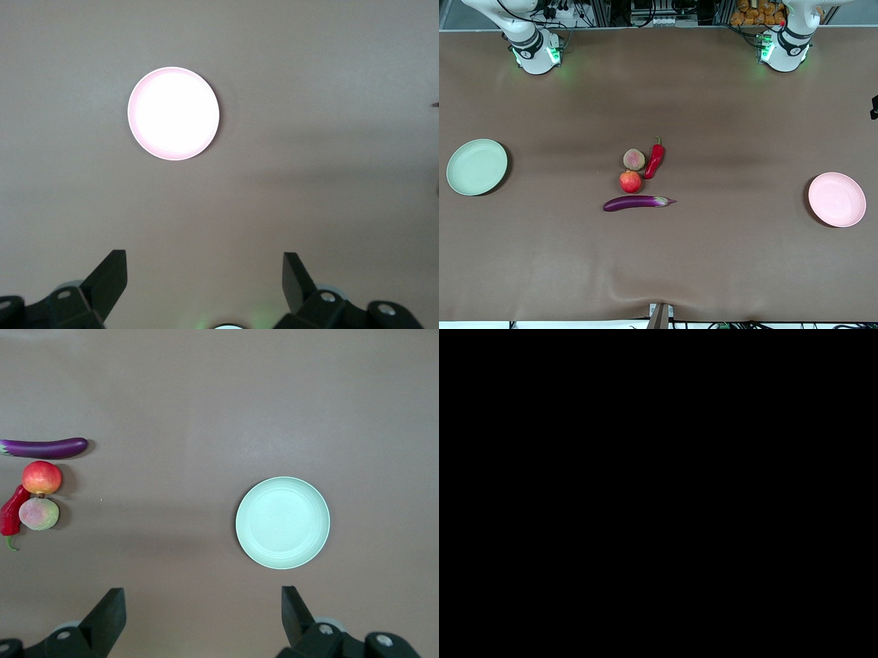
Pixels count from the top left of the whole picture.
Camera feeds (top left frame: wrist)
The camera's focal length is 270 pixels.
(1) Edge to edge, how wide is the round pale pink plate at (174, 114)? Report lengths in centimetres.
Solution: Somewhere near 19.7 centimetres.
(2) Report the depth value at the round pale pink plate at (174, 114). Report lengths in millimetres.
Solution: 587 millimetres.
